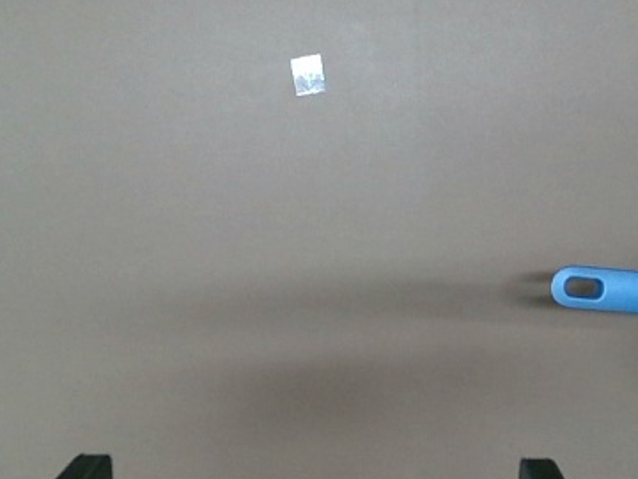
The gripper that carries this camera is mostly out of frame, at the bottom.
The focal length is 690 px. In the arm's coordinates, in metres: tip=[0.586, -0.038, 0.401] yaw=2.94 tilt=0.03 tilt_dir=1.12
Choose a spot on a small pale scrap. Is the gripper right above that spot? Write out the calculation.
Small pale scrap: at (307, 70)
Going straight down, the gripper lands at: (353, 229)
Error right in the picture: about -0.035 m
Error up in the picture: about 0.131 m
Picture right, in the arm's axes = (cos(yaw), sin(yaw)) = (cos(2.94), sin(2.94)) = (-0.980, 0.200)
Picture up, in the arm's axes = (-sin(yaw), cos(yaw)) = (-0.200, -0.980)
Move = error right * picture right + error up * picture up = -0.035 * (-0.980, 0.200) + 0.131 * (-0.200, -0.980) = (0.008, -0.135) m
Target = tip + move = (0.586, -0.038) + (0.008, -0.135) = (0.594, -0.173) m
Length of the move = sqrt(0.008^2 + (-0.135)^2) = 0.135 m
Lined up (within 0.02 m)? 0.135 >= 0.02, so no
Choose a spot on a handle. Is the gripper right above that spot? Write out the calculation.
Handle: at (587, 288)
Going straight down, the gripper lands at: (353, 229)
Error right in the picture: about 0.169 m
Error up in the picture: about -0.035 m
Picture right, in the arm's axes = (cos(yaw), sin(yaw)) = (cos(2.94), sin(2.94)) = (-0.980, 0.200)
Picture up, in the arm's axes = (-sin(yaw), cos(yaw)) = (-0.200, -0.980)
Move = error right * picture right + error up * picture up = 0.169 * (-0.980, 0.200) + (-0.035) * (-0.200, -0.980) = (-0.159, 0.068) m
Target = tip + move = (0.586, -0.038) + (-0.159, 0.068) = (0.427, 0.030) m
Length of the move = sqrt((-0.159)^2 + 0.068^2) = 0.173 m
Lined up (within 0.02 m)? 0.173 >= 0.02, so no
